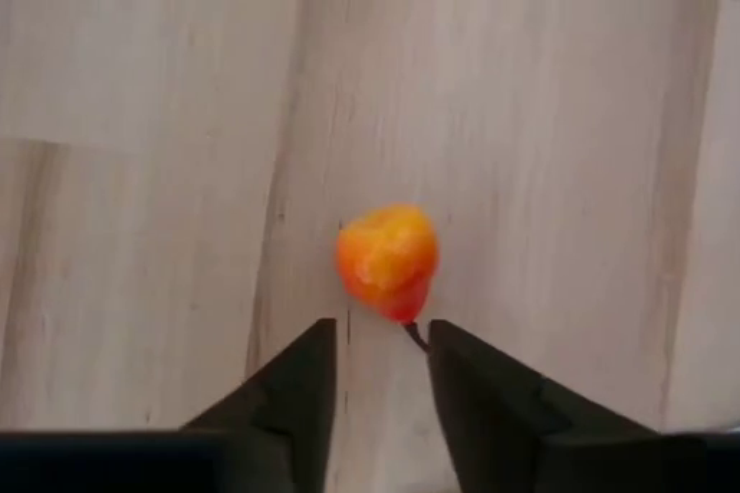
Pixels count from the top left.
How far should the end effector advance along its axis to be level with the tiny orange-red fruit near [388, 242], in centimeters?
~2.4cm

hand lined up w/ the tiny orange-red fruit near [388, 242] to within 3cm? Write 1 for yes and 0 for no.
1

